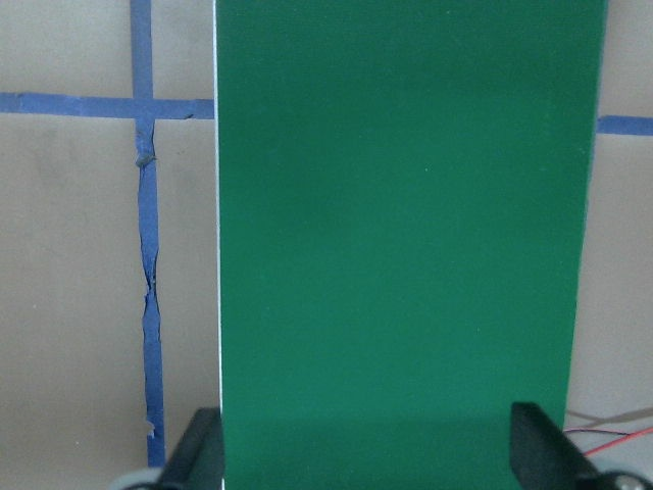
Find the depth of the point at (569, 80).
about 18.5 centimeters
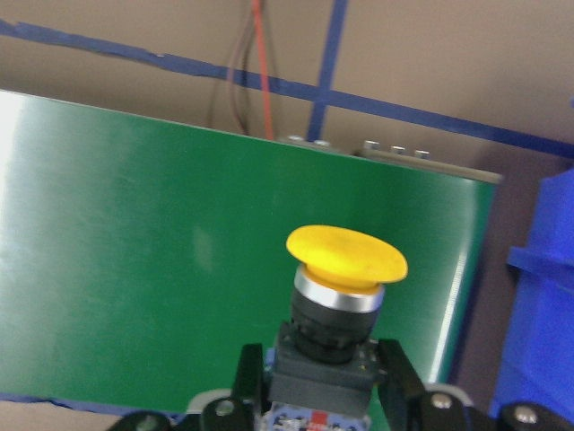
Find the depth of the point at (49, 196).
about 20.2 centimeters
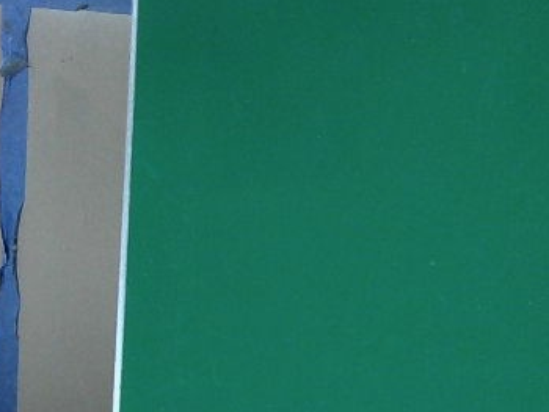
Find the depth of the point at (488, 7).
about 19.9 centimeters
